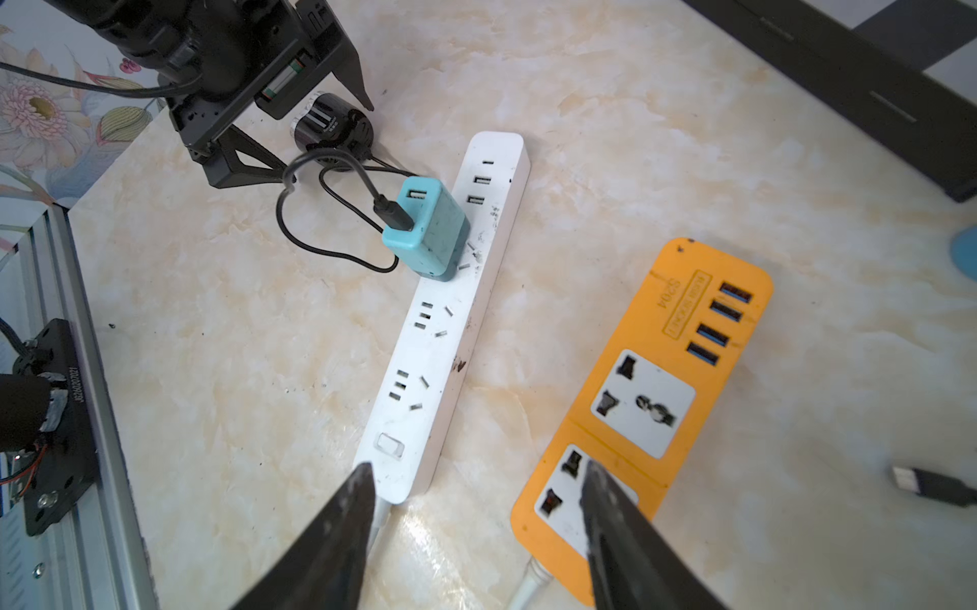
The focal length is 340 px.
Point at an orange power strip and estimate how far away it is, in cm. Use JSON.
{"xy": [646, 399], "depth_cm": 15.6}
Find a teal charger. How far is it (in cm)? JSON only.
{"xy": [429, 246], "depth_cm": 17.9}
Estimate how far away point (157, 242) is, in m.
0.365
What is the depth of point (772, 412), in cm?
16.5
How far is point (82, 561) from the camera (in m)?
0.269
